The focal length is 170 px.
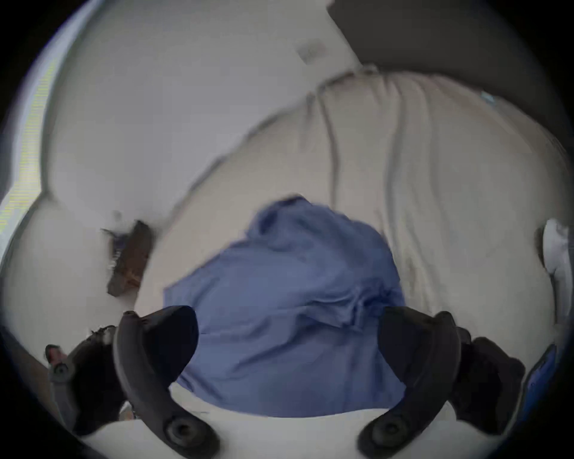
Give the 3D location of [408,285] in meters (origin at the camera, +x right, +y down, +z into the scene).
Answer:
(0.137, 0.062, 0.153)

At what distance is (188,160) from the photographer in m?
1.033

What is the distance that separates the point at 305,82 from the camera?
2.552 feet

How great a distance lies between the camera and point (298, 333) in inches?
7.60

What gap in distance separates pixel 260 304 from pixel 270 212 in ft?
0.534

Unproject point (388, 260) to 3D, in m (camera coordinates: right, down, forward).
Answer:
(0.122, 0.037, 0.179)

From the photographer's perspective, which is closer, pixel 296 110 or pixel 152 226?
pixel 296 110

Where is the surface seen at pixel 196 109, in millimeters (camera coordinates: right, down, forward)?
(-569, -759, 793)

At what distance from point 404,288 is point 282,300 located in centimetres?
16.3

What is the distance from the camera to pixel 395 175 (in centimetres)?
23.1

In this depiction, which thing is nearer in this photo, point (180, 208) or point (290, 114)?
point (290, 114)

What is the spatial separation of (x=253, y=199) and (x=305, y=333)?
0.357m

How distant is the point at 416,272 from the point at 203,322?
0.393 m

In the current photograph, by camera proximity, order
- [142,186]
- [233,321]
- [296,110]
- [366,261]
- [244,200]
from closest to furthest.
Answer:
[366,261] → [233,321] → [244,200] → [296,110] → [142,186]

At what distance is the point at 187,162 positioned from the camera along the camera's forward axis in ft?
3.413

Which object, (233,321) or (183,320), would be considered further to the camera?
(233,321)

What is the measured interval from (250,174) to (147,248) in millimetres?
1554

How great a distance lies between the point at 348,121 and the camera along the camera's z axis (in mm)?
399

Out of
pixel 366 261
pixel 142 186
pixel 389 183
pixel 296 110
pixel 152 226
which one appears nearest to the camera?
pixel 366 261

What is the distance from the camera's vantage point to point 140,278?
1104 mm

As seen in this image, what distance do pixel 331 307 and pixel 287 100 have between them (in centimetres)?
112.2

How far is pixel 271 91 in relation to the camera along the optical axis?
80.5 cm

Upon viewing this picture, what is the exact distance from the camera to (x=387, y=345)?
0.215 ft
